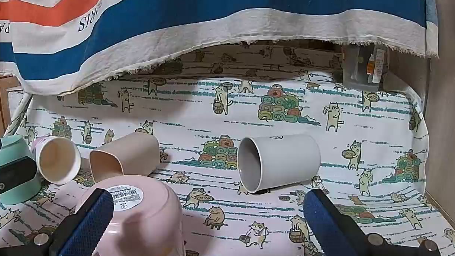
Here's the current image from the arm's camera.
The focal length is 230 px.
Any grey-white cup in view? Answer yes or no. Yes
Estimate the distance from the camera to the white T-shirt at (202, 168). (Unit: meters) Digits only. Not found
